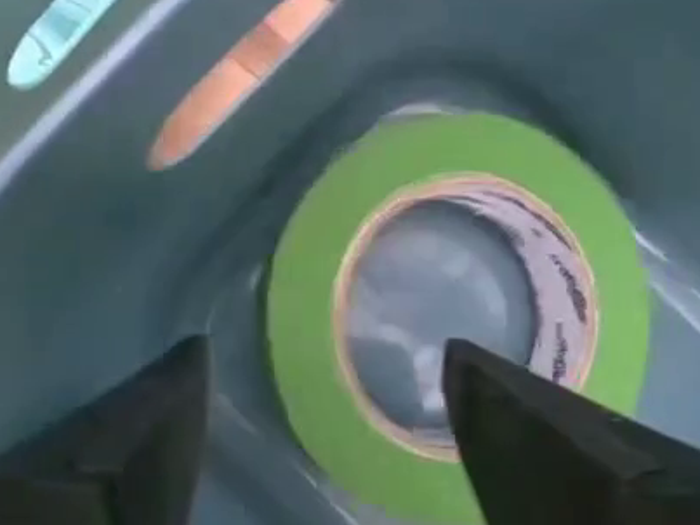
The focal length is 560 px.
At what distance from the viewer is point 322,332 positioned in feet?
0.533

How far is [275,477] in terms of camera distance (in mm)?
185

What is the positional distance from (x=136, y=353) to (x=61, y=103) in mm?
85

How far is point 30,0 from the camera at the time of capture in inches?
3.52

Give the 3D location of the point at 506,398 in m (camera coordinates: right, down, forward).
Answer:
(0.022, 0.019, 0.083)

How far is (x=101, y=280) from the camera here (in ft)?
0.380

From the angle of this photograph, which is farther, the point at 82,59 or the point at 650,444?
the point at 82,59

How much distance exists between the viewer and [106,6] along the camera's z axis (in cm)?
11.7

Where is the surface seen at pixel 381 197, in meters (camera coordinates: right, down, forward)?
(0.008, -0.019, 0.168)

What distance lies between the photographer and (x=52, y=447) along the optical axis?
60 millimetres

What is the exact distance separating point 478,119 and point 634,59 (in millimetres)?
42

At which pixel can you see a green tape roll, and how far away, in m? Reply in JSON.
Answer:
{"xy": [310, 296], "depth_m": 0.163}

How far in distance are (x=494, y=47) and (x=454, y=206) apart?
5.0 cm

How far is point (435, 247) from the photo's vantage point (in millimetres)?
198

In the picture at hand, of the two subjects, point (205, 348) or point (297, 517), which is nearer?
point (205, 348)

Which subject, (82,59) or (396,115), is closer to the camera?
(82,59)

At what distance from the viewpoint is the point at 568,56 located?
173mm

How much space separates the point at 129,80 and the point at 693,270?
196 millimetres
